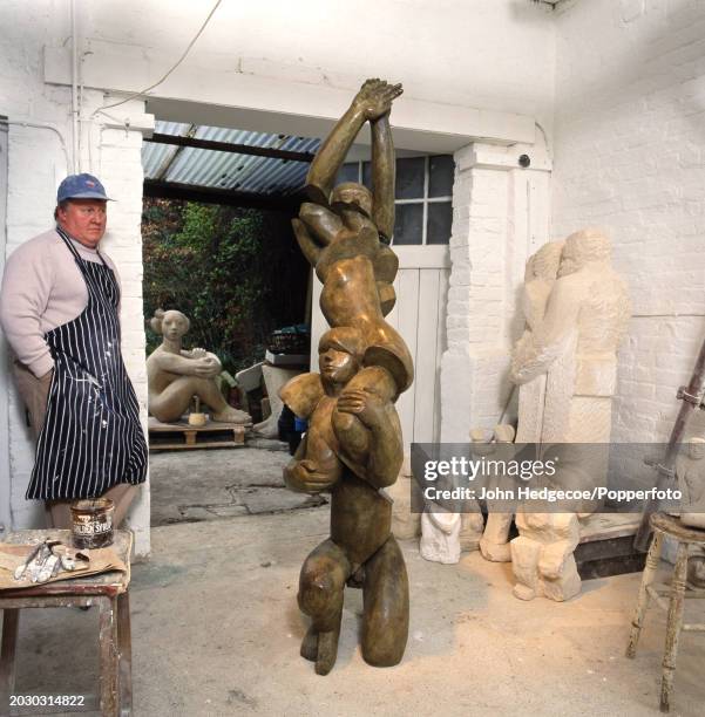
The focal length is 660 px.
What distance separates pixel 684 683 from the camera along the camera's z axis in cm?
244

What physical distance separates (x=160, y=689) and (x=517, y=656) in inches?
54.6

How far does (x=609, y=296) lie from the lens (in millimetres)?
3455

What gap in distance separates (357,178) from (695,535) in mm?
3712

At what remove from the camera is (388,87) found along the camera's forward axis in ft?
8.55

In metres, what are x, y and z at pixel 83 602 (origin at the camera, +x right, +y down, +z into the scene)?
(-0.71, 0.65, 1.74)

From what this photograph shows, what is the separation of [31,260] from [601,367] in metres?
2.82

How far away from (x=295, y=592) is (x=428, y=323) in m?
2.39

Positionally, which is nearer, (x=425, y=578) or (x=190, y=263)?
(x=425, y=578)

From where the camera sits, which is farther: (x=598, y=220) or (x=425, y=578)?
(x=598, y=220)

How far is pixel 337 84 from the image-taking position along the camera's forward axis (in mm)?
3938

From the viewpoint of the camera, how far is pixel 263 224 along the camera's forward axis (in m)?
9.39

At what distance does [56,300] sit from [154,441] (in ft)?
12.4

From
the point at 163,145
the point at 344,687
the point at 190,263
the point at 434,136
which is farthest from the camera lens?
the point at 190,263

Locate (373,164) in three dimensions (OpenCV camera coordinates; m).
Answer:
(0.08, -0.77, 2.60)

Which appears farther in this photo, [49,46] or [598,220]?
[598,220]

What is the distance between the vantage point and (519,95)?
4.39 m

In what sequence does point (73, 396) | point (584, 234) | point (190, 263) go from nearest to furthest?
1. point (73, 396)
2. point (584, 234)
3. point (190, 263)

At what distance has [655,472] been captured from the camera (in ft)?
11.9

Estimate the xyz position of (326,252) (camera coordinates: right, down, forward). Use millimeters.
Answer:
(-101, -415, 2572)

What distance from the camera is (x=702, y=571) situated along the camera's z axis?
3.16m

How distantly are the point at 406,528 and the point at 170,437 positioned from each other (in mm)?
3531

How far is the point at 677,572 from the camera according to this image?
7.71 feet
